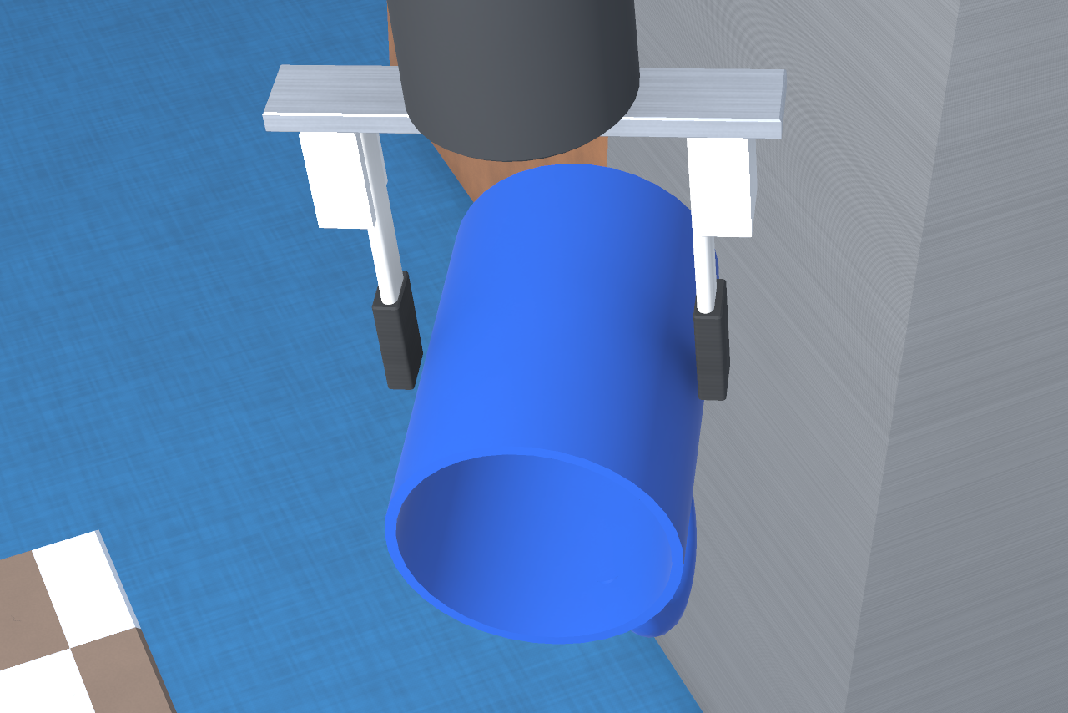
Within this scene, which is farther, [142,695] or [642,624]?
[142,695]

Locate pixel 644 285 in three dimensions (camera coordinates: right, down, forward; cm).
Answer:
(3.0, -1.9, 59.3)

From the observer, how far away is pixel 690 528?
2.132ft

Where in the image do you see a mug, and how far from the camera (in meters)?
(565,382), 0.559 meters

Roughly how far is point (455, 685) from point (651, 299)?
3.979ft

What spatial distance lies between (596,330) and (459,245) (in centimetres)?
7.0

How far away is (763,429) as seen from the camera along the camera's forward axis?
1.481 metres

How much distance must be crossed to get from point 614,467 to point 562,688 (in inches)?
48.94

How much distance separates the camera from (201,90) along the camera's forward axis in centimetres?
237.4

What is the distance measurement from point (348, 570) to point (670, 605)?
1.255 metres

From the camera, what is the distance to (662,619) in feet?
2.021

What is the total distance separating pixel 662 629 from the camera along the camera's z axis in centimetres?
61.7

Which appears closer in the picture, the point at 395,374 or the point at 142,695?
the point at 395,374

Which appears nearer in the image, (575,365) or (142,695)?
(575,365)

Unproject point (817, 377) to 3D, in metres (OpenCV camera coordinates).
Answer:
(0.178, 0.013, 1.382)

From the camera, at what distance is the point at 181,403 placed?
200.9 cm

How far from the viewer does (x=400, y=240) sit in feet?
7.172

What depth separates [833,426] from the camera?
54.31 inches
